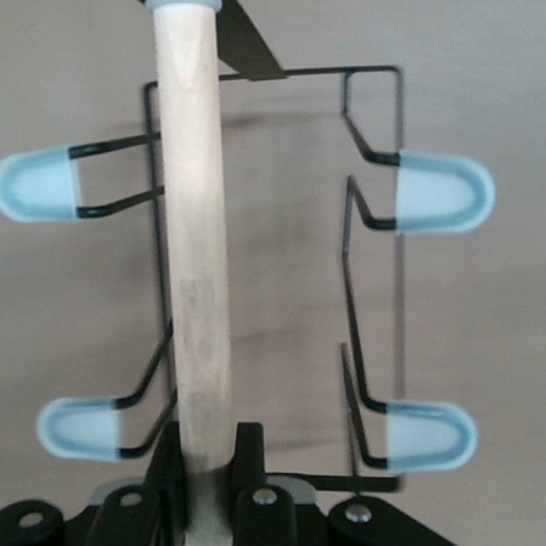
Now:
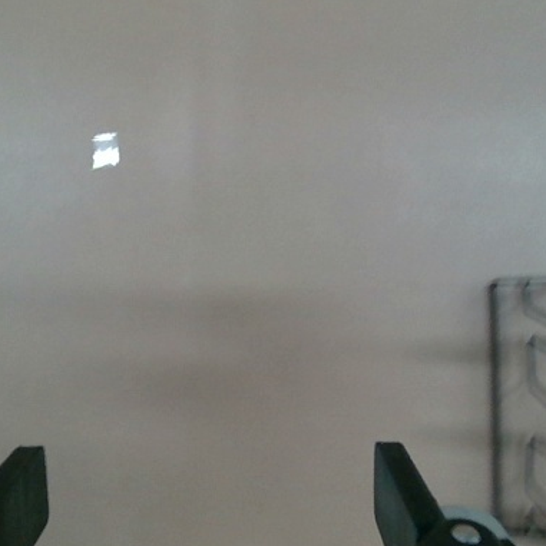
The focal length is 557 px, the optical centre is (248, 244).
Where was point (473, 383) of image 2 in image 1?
[526, 300]
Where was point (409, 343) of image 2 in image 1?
[440, 270]
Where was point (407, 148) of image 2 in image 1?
[394, 15]
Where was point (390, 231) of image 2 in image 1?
[392, 131]
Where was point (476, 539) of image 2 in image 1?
on the gripper
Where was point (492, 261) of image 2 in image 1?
[525, 143]
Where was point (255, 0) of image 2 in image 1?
out of view
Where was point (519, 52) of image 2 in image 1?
out of view
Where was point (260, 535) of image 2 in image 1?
out of view
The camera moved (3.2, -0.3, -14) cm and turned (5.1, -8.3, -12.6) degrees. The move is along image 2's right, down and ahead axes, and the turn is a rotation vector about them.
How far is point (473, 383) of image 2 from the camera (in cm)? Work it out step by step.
Same point in image 1: (526, 300)
Lens distortion: small
Without the rotation = (526, 300) rotated by (-5.1, 8.3, 12.6) degrees = (614, 433)
Parallax in x = 614 - 473 = 141 px
Pixels from centre = 614 - 248 = 366 px
Depth = (focal length × move right - pixels from centre × move ahead) / parallax = (557 × 3.2 - 366 × (-14)) / 141 = (1782.4 - (-5124)) / 141 = 6906.4 / 141 = 49.0 cm
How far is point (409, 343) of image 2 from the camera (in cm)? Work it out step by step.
Same point in image 1: (440, 270)
Lens distortion: small
Without the rotation = (440, 270) rotated by (-5.1, 8.3, 12.6) degrees = (521, 377)
Parallax in x = 521 - 409 = 112 px
Pixels from centre = 521 - 248 = 273 px
Depth = (focal length × move right - pixels from centre × move ahead) / parallax = (557 × 3.2 - 273 × (-14)) / 112 = (1782.4 - (-3822)) / 112 = 5604.4 / 112 = 50.0 cm
